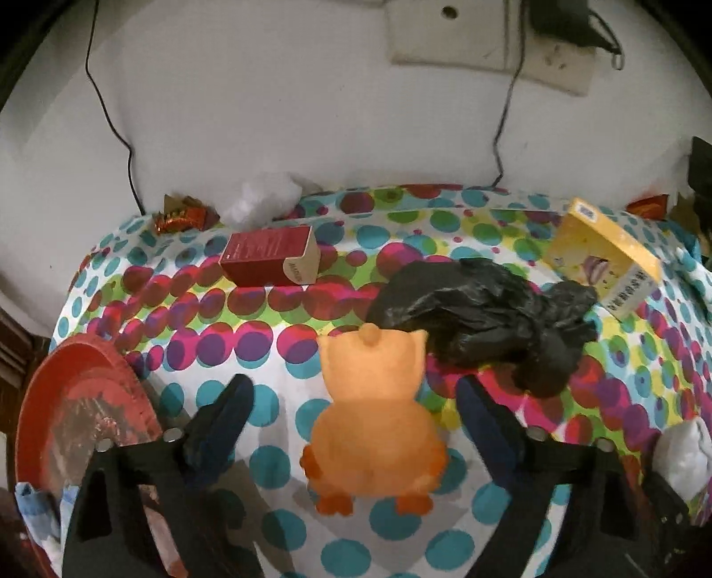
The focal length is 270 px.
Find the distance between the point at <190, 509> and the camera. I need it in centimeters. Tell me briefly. Relative to the camera, the point at <190, 509> sits at a depth of 4.2 cm.
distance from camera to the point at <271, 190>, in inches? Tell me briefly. In this image, the depth of the point at <271, 190> is roughly 8.0 in.
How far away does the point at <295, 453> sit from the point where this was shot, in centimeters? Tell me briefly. The point at <295, 453> is at a depth of 12.3 cm.
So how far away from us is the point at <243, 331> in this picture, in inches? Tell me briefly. From where the picture was taken, the point at <243, 331> is about 6.6 in away.
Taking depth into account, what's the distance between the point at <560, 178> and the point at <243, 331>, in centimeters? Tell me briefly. The point at <560, 178> and the point at <243, 331> sit about 31.0 cm from each other.
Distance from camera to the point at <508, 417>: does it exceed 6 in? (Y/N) N.
